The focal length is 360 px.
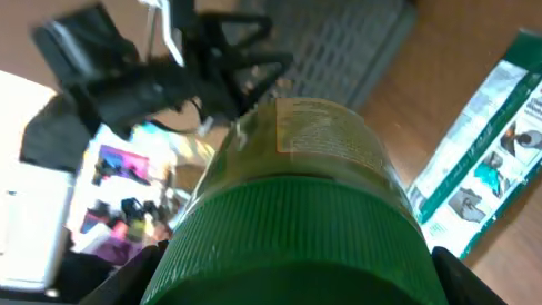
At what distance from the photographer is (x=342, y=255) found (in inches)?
2.66

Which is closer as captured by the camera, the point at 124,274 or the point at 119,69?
the point at 124,274

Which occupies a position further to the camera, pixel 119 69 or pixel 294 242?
pixel 119 69

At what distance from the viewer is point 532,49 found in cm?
41.1

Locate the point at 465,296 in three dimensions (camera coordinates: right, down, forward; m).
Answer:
(0.038, 0.028, 0.068)

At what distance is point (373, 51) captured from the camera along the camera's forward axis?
2.153ft

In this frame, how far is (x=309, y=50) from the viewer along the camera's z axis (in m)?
0.616

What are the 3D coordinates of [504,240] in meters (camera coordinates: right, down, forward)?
(0.261, 0.099, 0.391)

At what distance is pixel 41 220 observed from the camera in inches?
16.81

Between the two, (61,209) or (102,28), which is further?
(61,209)

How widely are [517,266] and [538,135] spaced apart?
14.2 cm

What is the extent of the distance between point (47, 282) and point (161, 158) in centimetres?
230.9

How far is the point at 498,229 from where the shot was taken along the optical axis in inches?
15.76

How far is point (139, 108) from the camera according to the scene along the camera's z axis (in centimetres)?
38.4

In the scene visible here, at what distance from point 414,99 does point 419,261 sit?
0.563 m

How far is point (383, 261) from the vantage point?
7.0 centimetres

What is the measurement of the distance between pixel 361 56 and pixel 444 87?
0.571 ft

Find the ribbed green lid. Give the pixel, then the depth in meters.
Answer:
(304, 238), 0.070 meters
